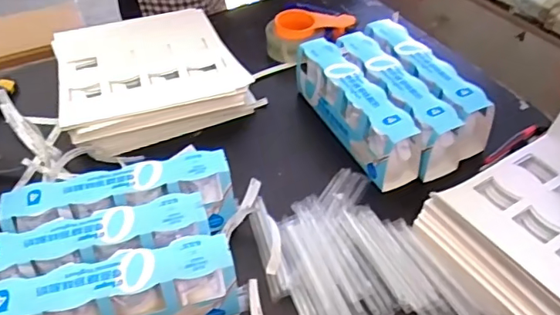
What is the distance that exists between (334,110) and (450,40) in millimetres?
717

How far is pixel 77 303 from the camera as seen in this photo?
525mm

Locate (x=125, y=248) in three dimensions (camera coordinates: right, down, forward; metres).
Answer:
(-0.167, 0.099, 0.566)

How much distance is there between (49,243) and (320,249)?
12.36 inches

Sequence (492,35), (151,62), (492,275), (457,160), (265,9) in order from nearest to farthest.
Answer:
(492,275)
(457,160)
(151,62)
(265,9)
(492,35)

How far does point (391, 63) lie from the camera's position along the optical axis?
2.639ft

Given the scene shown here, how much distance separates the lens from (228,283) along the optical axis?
0.56 m

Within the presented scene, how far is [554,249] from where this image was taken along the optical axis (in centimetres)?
64.8

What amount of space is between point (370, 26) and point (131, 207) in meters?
0.51

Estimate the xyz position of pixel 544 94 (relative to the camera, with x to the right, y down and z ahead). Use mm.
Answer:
(598, -142, 1188)

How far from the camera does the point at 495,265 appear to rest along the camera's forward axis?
61.3cm

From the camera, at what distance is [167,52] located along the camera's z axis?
0.91 metres

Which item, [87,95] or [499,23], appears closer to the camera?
[87,95]

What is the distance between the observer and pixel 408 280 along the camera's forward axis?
635 mm

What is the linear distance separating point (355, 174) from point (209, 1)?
0.64 m

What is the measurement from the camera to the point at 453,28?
134.8 centimetres

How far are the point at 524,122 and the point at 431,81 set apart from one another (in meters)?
0.20

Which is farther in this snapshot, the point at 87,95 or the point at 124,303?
the point at 87,95

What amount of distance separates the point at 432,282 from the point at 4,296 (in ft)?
1.55

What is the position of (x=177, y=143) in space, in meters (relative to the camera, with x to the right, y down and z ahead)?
(-0.161, -0.022, 0.827)

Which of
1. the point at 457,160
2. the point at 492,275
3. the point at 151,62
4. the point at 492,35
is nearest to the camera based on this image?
the point at 492,275

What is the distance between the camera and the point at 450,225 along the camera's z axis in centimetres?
65.6

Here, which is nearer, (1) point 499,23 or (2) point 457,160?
(2) point 457,160
